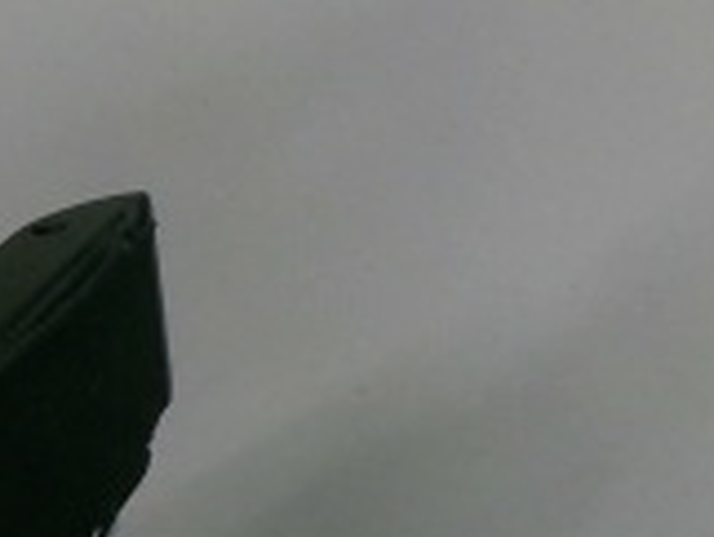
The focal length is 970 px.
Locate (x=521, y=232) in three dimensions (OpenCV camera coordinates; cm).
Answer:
(2.6, -0.6, 15.2)

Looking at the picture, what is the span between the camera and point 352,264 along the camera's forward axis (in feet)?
0.494

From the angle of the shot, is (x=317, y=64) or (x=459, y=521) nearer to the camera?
(x=459, y=521)

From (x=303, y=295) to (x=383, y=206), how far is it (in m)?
0.020

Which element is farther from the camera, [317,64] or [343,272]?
[317,64]

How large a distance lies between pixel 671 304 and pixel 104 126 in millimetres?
97

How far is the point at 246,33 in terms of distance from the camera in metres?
0.174

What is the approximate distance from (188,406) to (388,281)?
0.111 ft

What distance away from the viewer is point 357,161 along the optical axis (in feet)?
0.524

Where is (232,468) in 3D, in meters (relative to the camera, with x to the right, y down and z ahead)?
(-0.016, 0.027, 0.135)

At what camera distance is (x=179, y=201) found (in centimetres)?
15.7

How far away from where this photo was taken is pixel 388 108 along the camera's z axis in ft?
0.542

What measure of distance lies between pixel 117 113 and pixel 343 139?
0.125 feet

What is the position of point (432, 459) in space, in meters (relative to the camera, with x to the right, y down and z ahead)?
(0.011, 0.026, 0.135)

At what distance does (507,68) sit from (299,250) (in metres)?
0.052

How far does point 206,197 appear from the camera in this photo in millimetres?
157

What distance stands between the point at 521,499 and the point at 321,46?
86 mm

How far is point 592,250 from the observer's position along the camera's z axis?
5.93 inches

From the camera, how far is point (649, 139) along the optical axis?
0.528 feet

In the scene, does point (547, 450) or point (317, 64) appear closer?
point (547, 450)

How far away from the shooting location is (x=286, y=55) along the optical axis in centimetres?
17.2
